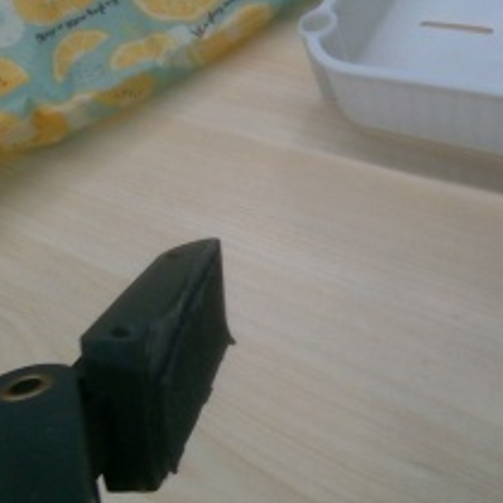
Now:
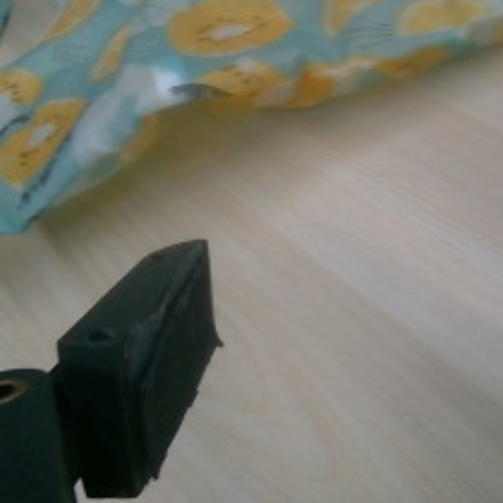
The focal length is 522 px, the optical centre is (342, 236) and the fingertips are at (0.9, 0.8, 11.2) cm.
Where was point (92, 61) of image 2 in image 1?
out of view
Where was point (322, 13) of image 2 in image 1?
[51, 66]
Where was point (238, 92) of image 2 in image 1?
out of view
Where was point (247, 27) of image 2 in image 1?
out of view
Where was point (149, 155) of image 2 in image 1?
out of view
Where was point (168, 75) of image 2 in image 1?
out of view
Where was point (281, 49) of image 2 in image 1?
[14, 97]
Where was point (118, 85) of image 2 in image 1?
out of view
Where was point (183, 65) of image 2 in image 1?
out of view
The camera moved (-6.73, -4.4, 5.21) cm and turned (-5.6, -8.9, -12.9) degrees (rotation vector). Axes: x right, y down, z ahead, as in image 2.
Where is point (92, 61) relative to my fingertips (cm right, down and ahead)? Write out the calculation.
In image 1: out of view, so can't triangulate
Depth: about 22.3 cm
Right of the camera: about -10.8 cm
Down from the camera: about -7.6 cm
Offset = (right, down, depth) - fingertips = (-10.8, -7.6, 22.3) - (0.9, 0.8, 11.2) = (-11.7, -8.4, 11.1) cm
Between the fingers? no
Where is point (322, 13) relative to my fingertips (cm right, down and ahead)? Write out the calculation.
In image 1: (51, 66)
Lens distortion: small
Corrected for the turn = (51, 66) rotated by (5.6, 8.9, 12.9) degrees = (188, -30)
Disparity in x = 188 - 322 = -134 px
Pixels from centre = 188 - 342 = -154 px
Depth = (focal length * move right - pixels from centre * move ahead) / disparity = (522 * (-6.73) - (-154) * 5.21) / (-134) = (-3513.06 - (-802.34)) / (-134) = -2710.72 / (-134) = 20.2 cm
Right of the camera = (x - centre x) * depth / focal length = (322 - 342) * 20.2 / 522 = -0.8 cm
Down from the camera = (y - centre y) * depth / focal length = (13 - 236) * 20.2 / 522 = -8.6 cm
Offset = (right, down, depth) - fingertips = (-0.8, -8.6, 20.2) - (0.9, 0.8, 11.2) = (-1.7, -9.4, 9.0) cm
Between the fingers? no
